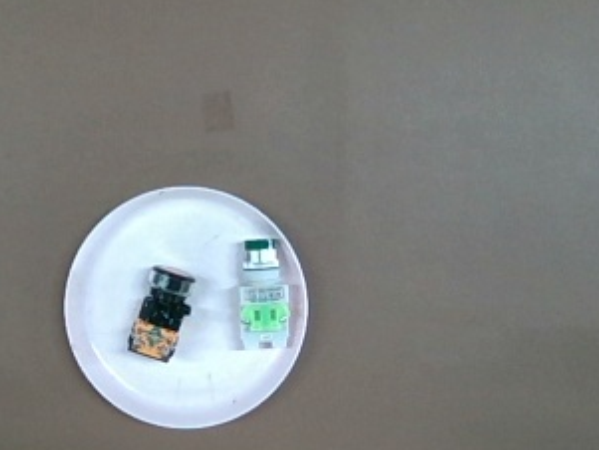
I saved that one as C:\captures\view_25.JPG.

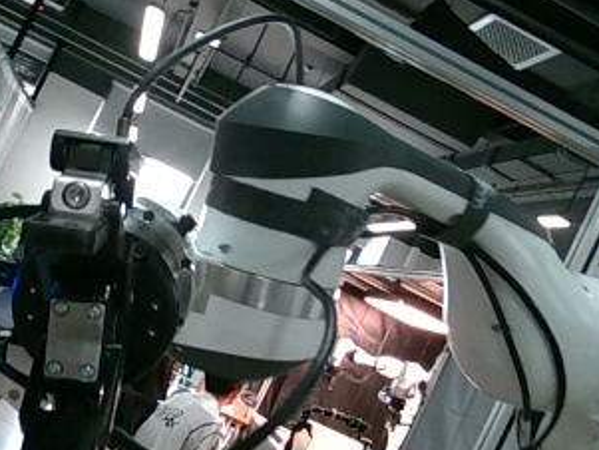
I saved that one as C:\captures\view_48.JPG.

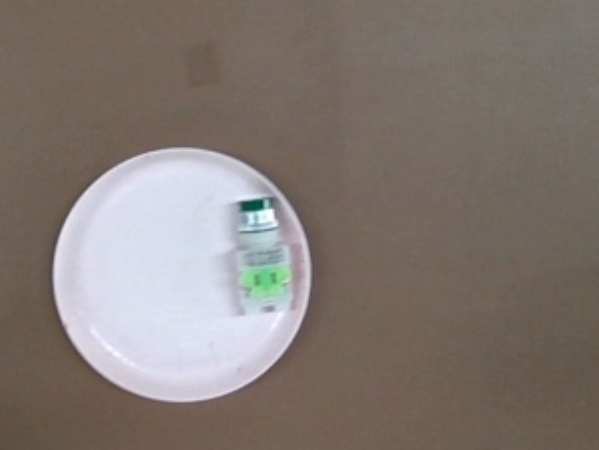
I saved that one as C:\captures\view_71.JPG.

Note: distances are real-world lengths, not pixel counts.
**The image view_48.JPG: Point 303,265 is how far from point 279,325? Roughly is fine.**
The real-world distance between point 279,325 and point 303,265 is approximately 38 millimetres.

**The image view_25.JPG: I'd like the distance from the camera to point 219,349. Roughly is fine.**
Looking through the camera, point 219,349 is about 596 millimetres away.

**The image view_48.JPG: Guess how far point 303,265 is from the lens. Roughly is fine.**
Along the camera's viewing axis, point 303,265 is 467 millimetres out.

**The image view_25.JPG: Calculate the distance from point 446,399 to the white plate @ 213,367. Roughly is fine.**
As the crow flies, point 446,399 to the white plate @ 213,367 is 184 millimetres.

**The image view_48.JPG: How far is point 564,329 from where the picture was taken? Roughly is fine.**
The camera is separated from point 564,329 by 550 millimetres.

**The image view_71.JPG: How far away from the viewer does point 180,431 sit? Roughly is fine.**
The image puts point 180,431 at a depth of 573 millimetres.

